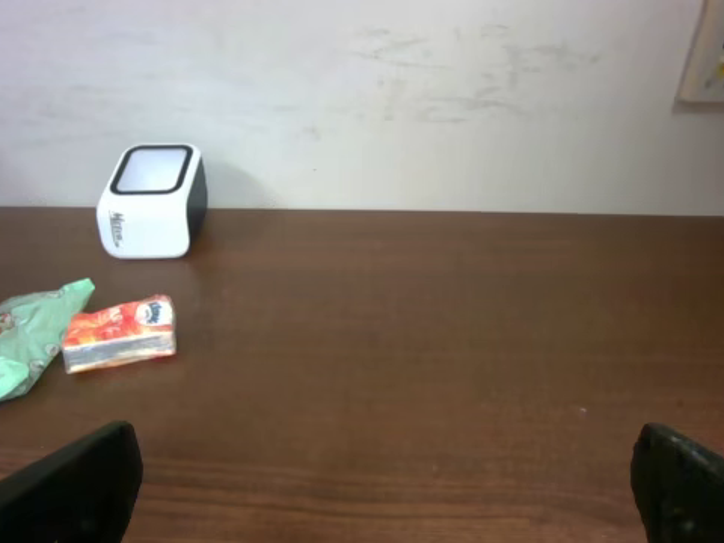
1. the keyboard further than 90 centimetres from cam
There isn't a keyboard in this view.
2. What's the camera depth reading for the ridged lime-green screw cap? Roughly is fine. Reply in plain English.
The camera can't see the ridged lime-green screw cap from here.
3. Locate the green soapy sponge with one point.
I can't find the green soapy sponge in this picture.
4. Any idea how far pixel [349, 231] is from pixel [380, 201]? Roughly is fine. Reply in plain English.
8 centimetres
